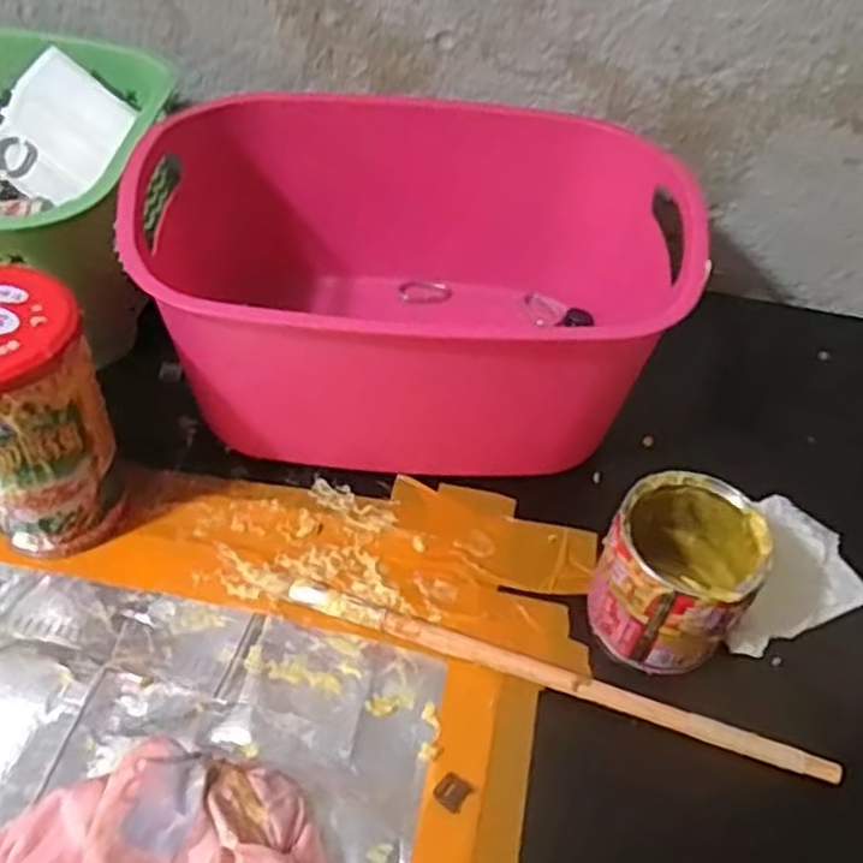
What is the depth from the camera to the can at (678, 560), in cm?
37.6
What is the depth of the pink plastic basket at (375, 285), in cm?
45.2
